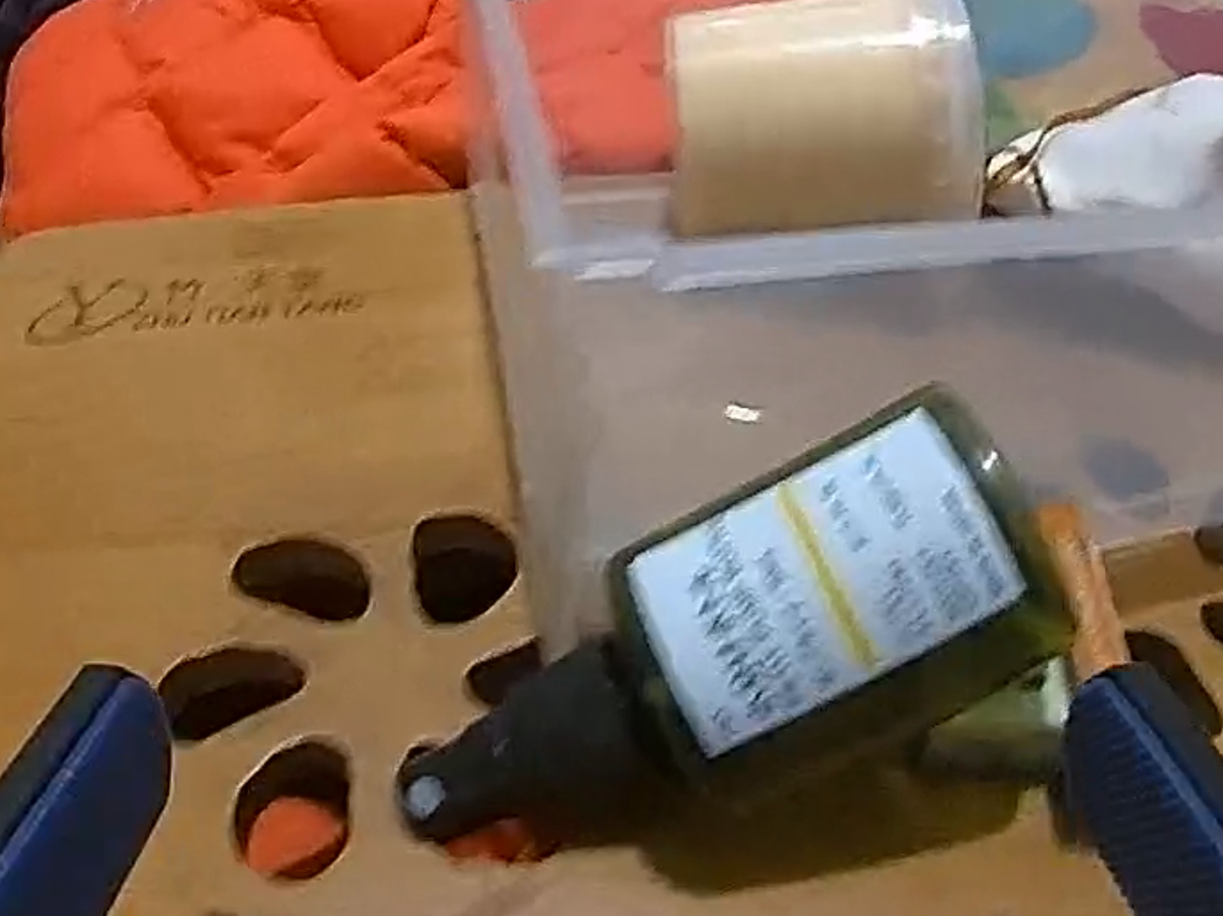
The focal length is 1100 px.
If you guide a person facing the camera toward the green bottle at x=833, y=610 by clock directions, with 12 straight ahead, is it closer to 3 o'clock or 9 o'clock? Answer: 9 o'clock.
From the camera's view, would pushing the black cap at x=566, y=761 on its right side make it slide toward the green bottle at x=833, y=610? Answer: No.
